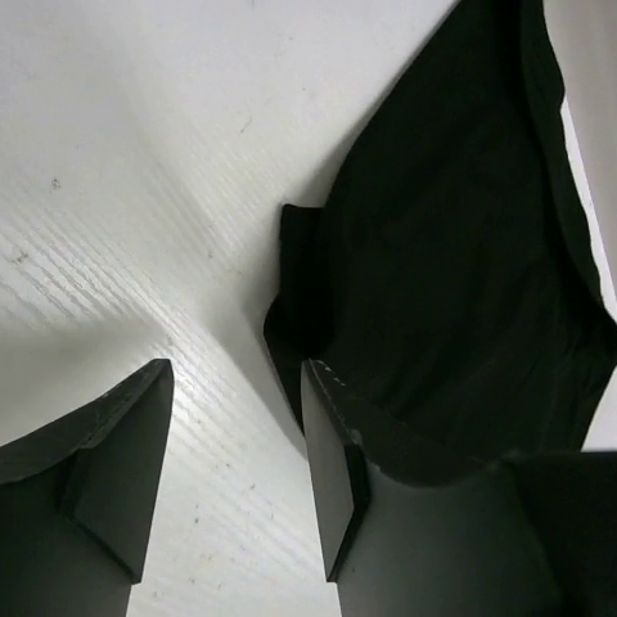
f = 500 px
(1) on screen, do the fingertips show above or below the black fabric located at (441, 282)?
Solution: below
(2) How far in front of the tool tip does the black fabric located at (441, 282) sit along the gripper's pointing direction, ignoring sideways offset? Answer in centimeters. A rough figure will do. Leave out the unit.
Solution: 12
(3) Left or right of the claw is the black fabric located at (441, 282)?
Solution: right
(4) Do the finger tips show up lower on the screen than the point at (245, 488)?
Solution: no
